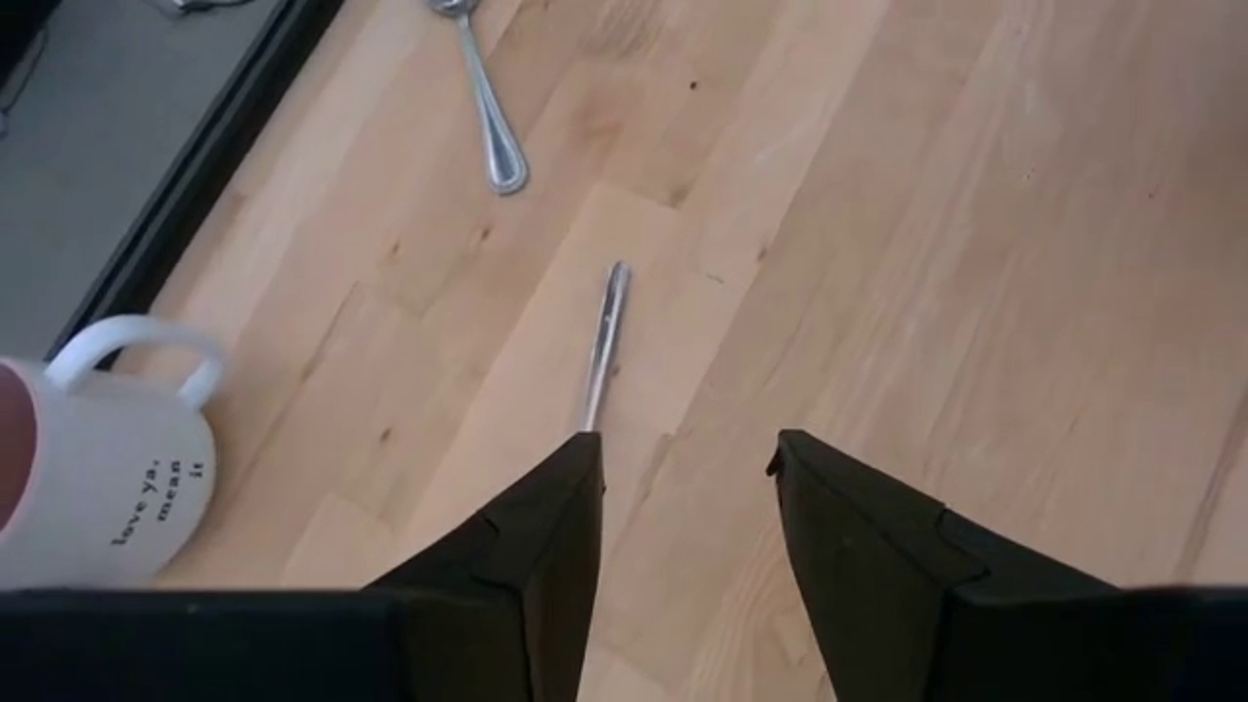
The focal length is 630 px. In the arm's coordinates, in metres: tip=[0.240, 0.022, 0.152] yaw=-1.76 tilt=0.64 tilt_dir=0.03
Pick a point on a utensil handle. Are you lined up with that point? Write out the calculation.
Utensil handle: at (621, 273)
Going straight down, the gripper lands at: (718, 507)
Offset right in the picture ≈ -0.041 m
Offset up in the picture ≈ 0.108 m
Picture right, in the arm's axes = (cos(yaw), sin(yaw)) = (cos(-1.76), sin(-1.76)) = (-0.188, -0.982)
Picture up, in the arm's axes = (-sin(yaw), cos(yaw)) = (0.982, -0.188)
Move = offset right × picture right + offset up × picture up = -0.041 × (-0.188, -0.982) + 0.108 × (0.982, -0.188) = (0.114, 0.020) m
Goal = tip + move = (0.240, 0.022) + (0.114, 0.020) = (0.354, 0.042) m
Length of the move = √(0.114² + 0.020²) = 0.116 m
Lined up (within 0.02 m)? 0.116 ≥ 0.02, so no
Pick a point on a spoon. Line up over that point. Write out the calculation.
Spoon: at (504, 156)
Going straight down, the gripper lands at: (718, 507)
Offset right in the picture ≈ -0.103 m
Offset up in the picture ≈ 0.178 m
Picture right, in the arm's axes = (cos(yaw), sin(yaw)) = (cos(-1.76), sin(-1.76)) = (-0.188, -0.982)
Picture up, in the arm's axes = (-sin(yaw), cos(yaw)) = (0.982, -0.188)
Move = offset right × picture right + offset up × picture up = -0.103 × (-0.188, -0.982) + 0.178 × (0.982, -0.188) = (0.194, 0.068) m
Goal = tip + move = (0.240, 0.022) + (0.194, 0.068) = (0.434, 0.090) m
Length of the move = √(0.194² + 0.068²) = 0.206 m
Lined up already (within 0.02 m)? 0.206 ≥ 0.02, so no
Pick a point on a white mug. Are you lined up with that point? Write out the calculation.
White mug: at (106, 435)
Going straight down, the gripper lands at: (718, 507)
Offset right in the picture ≈ -0.249 m
Offset up in the picture ≈ 0.028 m
Picture right, in the arm's axes = (cos(yaw), sin(yaw)) = (cos(-1.76), sin(-1.76)) = (-0.188, -0.982)
Picture up, in the arm's axes = (-sin(yaw), cos(yaw)) = (0.982, -0.188)
Move = offset right × picture right + offset up × picture up = -0.249 × (-0.188, -0.982) + 0.028 × (0.982, -0.188) = (0.074, 0.239) m
Goal = tip + move = (0.240, 0.022) + (0.074, 0.239) = (0.314, 0.261) m
Length of the move = √(0.074² + 0.239²) = 0.250 m
Lined up (within 0.02 m)? 0.250 ≥ 0.02, so no
